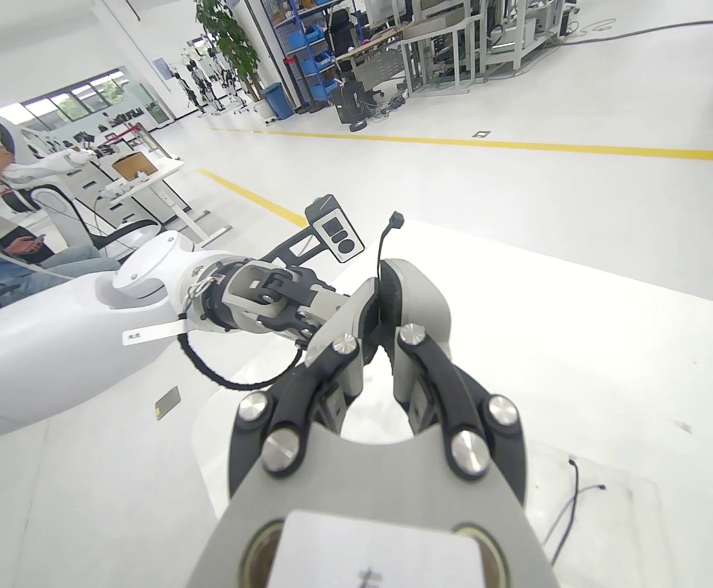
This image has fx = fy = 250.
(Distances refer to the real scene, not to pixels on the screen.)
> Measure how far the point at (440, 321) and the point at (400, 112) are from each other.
roughly 3.93 meters
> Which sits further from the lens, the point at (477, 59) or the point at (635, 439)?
the point at (477, 59)
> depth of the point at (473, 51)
roughly 3.05 meters
